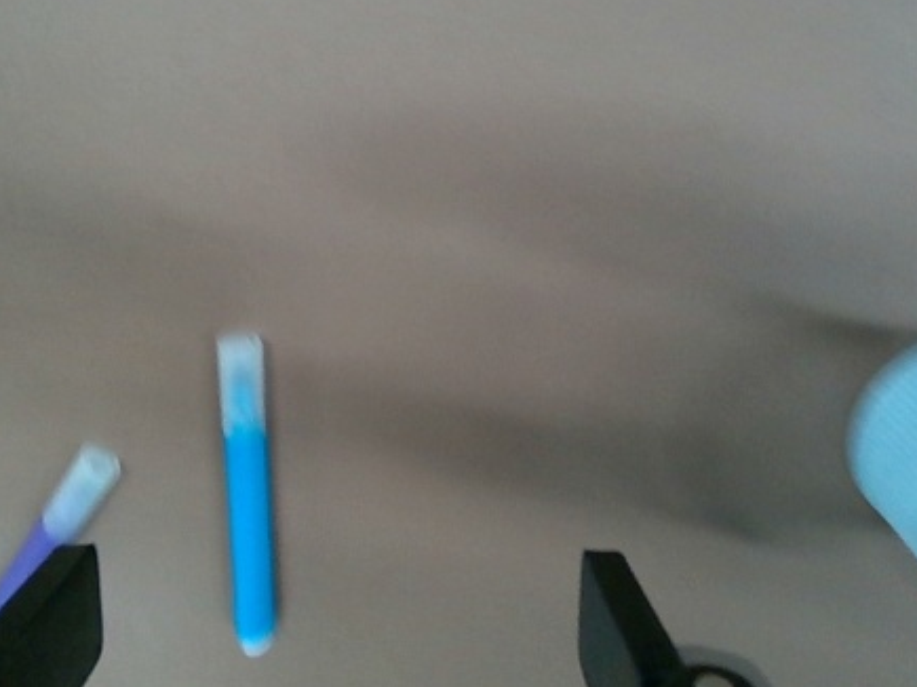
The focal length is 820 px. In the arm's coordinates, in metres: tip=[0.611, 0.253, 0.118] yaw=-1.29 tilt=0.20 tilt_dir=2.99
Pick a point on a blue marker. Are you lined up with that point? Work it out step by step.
Blue marker: pixel (237, 348)
Spot straight below the gripper: (398, 339)
Offset right in the picture: about -0.056 m
Offset up in the picture: about -0.003 m
Picture right, in the arm's axes = (cos(yaw), sin(yaw)) = (cos(-1.29), sin(-1.29)) = (0.277, -0.961)
Picture up, in the arm's axes = (-sin(yaw), cos(yaw)) = (0.961, 0.277)
Move = offset right * picture right + offset up * picture up = -0.056 * (0.277, -0.961) + (-0.003) * (0.961, 0.277) = (-0.018, 0.053) m
Goal = tip + move = (0.611, 0.253) + (-0.018, 0.053) = (0.593, 0.306) m
Length of the move = sqrt((-0.018)^2 + 0.053^2) = 0.056 m
Lined up (within 0.02 m)? 0.056 >= 0.02, so no
